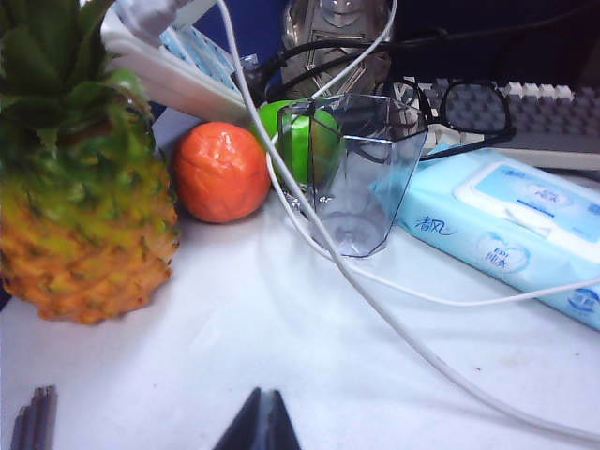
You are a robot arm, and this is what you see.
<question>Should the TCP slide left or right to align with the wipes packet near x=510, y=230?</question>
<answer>right</answer>
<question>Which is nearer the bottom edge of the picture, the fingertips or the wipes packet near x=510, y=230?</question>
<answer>the fingertips</answer>
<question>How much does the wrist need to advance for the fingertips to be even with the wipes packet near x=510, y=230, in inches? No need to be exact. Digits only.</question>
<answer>8</answer>
